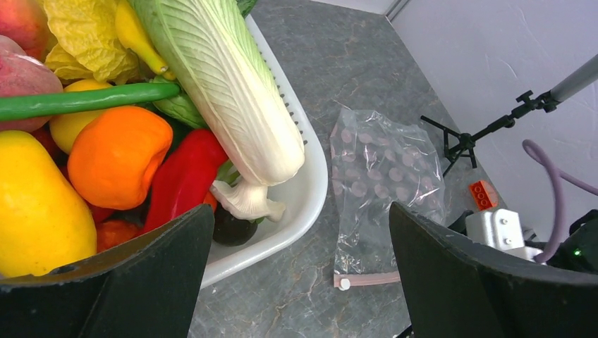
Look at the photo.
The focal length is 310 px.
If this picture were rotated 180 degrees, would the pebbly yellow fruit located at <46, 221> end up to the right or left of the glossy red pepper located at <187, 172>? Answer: Right.
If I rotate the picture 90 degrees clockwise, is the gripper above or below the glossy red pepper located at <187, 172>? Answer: Below.
